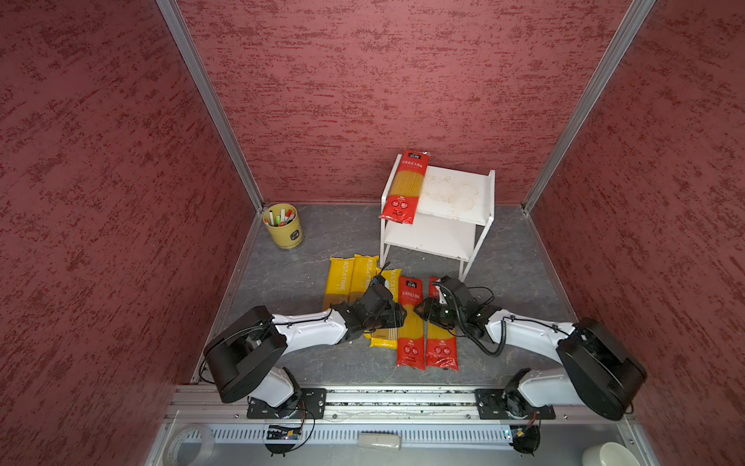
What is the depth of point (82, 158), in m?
0.530
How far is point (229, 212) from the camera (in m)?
1.038
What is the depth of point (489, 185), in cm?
80.4
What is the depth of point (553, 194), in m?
1.100
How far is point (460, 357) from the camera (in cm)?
83.6
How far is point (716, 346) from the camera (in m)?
0.565
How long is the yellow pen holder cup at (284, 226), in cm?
17.1
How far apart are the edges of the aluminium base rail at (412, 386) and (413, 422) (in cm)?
8.3
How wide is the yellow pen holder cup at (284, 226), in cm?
12.1
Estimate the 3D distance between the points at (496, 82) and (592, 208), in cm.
50.1
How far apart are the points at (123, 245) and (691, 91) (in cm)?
128.0
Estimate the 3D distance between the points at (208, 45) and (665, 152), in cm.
121.2
